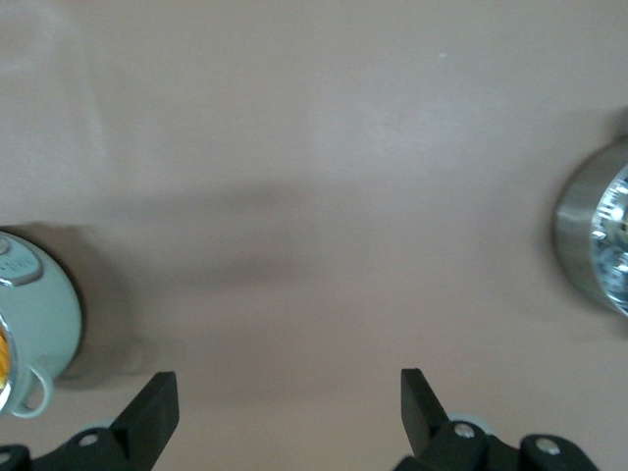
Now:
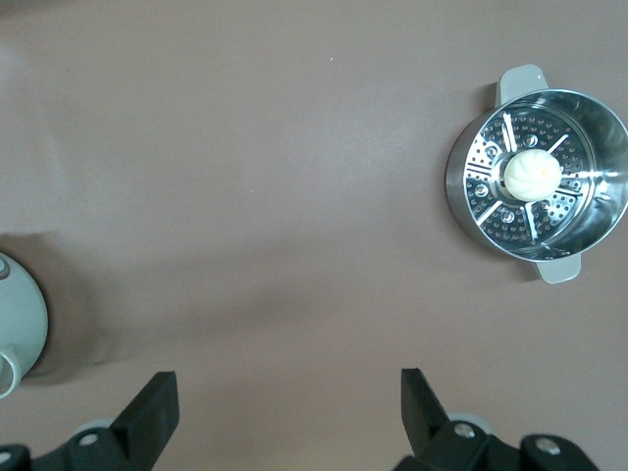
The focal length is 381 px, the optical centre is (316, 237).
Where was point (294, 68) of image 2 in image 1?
[395, 61]
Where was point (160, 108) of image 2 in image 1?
[228, 94]
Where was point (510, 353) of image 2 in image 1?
[594, 414]
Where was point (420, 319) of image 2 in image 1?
[498, 365]
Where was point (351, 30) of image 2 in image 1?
[472, 21]
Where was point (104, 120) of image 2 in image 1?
[160, 101]
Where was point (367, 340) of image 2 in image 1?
[434, 382]
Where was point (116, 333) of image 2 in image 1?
[154, 343]
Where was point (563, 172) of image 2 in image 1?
out of view
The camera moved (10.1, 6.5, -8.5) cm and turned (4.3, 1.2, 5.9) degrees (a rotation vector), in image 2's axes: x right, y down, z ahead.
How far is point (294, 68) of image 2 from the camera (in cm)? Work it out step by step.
Same point in image 1: (395, 61)
Lens distortion: small
Corrected for the turn = (395, 61) rotated by (-4.3, -1.2, -5.9) degrees = (368, 89)
Shift in x = 368 - 294 = 74 px
Pixels from centre = 368 - 316 = 52 px
Depth = (focal length * move right - pixels from centre * move ahead) / shift = (381 * 10.1 - 52 * (-8.5)) / 74 = (3848.1 - (-442)) / 74 = 4290.1 / 74 = 58.0 cm
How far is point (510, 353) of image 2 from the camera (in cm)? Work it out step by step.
Same point in image 1: (594, 414)
Lens distortion: small
Corrected for the turn = (594, 414) rotated by (-4.3, -1.2, -5.9) degrees = (610, 417)
Shift in x = 610 - 510 = 100 px
Pixels from centre = 610 - 316 = 294 px
Depth = (focal length * move right - pixels from centre * move ahead) / shift = (381 * 10.1 - 294 * (-8.5)) / 100 = (3848.1 - (-2499)) / 100 = 6347.1 / 100 = 63.5 cm
